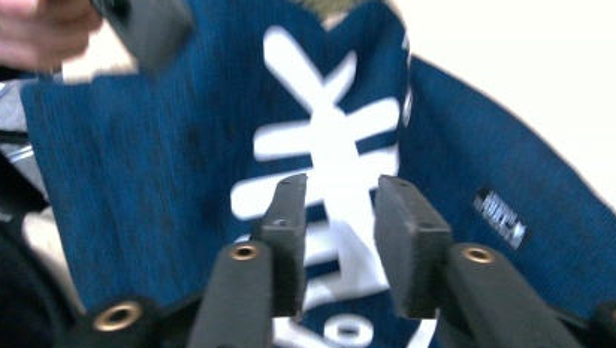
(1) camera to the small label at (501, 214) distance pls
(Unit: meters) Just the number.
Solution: 0.196
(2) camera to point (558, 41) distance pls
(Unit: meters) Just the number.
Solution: 0.300
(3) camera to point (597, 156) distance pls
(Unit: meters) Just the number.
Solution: 0.237
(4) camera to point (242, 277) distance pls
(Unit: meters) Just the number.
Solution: 0.065
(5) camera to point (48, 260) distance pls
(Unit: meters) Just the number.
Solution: 0.318
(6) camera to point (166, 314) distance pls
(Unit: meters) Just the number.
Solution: 0.065
